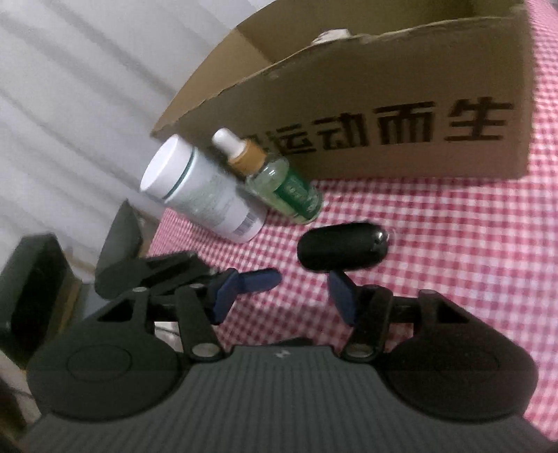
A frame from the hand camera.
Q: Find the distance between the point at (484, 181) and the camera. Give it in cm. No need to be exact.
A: Roughly 13 cm.
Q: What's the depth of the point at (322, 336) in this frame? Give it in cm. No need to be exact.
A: Roughly 15 cm.
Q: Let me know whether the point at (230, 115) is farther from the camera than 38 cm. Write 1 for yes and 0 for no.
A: 0
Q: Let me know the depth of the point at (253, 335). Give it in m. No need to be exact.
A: Roughly 0.19 m.
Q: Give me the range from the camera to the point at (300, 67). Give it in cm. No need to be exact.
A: Roughly 11 cm.
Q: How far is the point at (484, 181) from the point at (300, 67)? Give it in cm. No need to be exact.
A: Roughly 13 cm.
